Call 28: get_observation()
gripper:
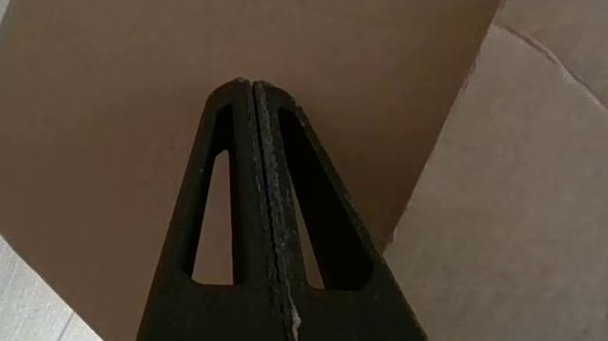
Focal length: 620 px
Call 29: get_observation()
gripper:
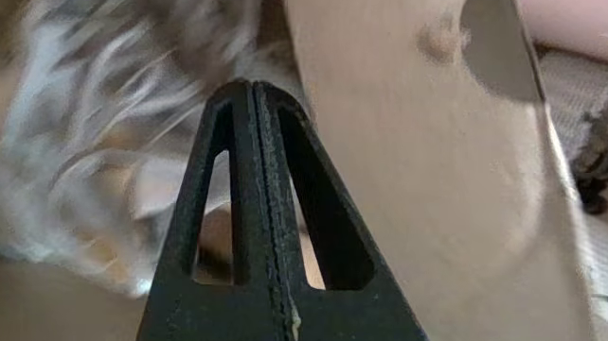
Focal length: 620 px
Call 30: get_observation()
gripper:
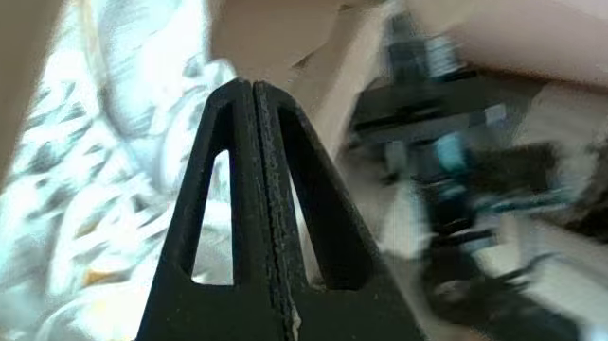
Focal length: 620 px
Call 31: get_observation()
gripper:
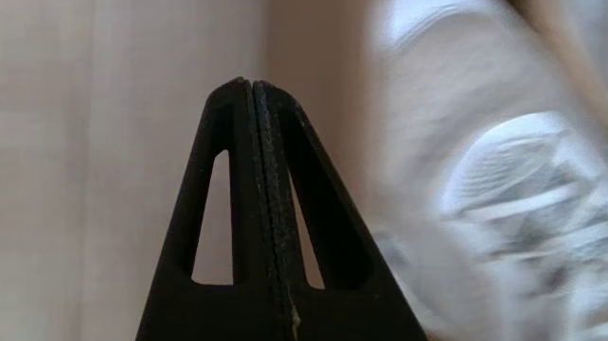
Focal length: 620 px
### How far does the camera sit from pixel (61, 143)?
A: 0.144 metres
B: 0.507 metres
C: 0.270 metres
C: 0.270 metres

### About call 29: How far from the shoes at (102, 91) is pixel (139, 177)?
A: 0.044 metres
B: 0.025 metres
A: 0.044 metres

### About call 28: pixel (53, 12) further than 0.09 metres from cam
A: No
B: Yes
B: Yes

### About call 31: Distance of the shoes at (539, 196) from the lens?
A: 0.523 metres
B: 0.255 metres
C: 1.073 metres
B: 0.255 metres

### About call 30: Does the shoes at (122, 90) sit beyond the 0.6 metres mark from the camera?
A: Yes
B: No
B: No

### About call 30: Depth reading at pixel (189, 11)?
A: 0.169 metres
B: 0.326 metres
B: 0.326 metres

